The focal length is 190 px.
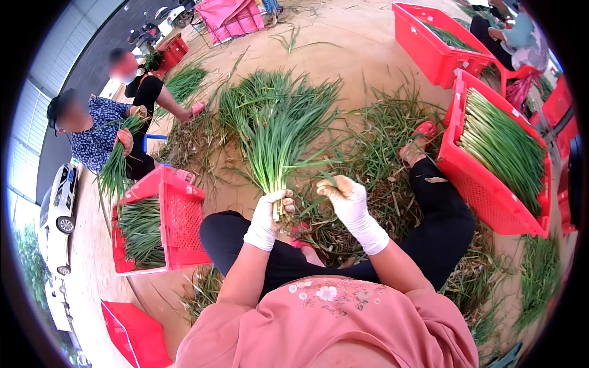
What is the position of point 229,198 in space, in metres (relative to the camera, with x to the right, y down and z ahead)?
(-0.306, 0.074, 0.846)

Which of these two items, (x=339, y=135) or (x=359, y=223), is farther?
(x=339, y=135)

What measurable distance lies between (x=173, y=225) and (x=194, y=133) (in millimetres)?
634

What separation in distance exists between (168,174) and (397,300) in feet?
2.674

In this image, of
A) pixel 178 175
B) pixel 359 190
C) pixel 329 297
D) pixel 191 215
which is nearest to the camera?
pixel 329 297

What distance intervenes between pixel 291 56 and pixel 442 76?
37.62 inches

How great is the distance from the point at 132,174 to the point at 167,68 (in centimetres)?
183.0

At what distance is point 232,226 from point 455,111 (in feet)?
2.373

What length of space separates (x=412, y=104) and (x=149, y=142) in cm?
190.8

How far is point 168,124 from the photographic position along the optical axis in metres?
1.189

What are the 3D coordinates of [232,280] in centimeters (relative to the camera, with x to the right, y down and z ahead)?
(-13.1, 20.3, 33.8)

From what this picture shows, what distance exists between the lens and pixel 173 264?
50.2 centimetres

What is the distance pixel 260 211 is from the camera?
1.333ft

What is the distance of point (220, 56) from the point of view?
1289mm

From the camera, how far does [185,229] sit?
694 mm

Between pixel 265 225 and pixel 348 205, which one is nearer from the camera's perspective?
pixel 348 205

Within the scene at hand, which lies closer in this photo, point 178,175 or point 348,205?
point 348,205

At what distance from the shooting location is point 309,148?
2.579 ft

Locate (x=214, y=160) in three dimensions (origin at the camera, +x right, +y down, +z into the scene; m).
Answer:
(-0.426, -0.116, 0.933)

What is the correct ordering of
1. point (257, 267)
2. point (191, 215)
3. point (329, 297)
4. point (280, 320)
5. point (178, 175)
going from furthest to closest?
1. point (178, 175)
2. point (191, 215)
3. point (257, 267)
4. point (329, 297)
5. point (280, 320)

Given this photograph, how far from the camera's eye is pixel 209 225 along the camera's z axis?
1.538 feet

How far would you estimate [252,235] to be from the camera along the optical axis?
38.8 centimetres

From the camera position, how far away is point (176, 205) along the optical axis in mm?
691
